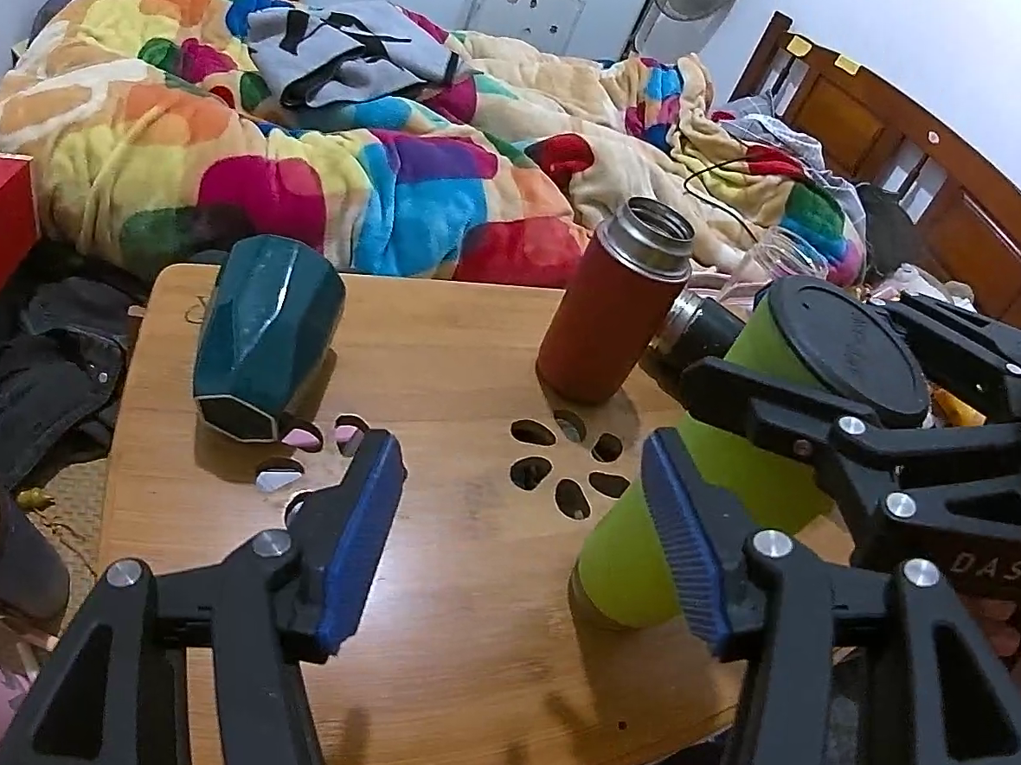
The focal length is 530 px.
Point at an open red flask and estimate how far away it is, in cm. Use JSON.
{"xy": [611, 310], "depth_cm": 29.3}
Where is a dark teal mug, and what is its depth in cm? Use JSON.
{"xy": [265, 336], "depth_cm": 22.1}
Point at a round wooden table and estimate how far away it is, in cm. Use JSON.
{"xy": [455, 682], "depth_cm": 18.6}
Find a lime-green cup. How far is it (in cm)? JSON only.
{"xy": [754, 477], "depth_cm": 14.4}
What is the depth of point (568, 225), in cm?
67.2
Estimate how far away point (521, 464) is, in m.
0.291
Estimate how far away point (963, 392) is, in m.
0.136
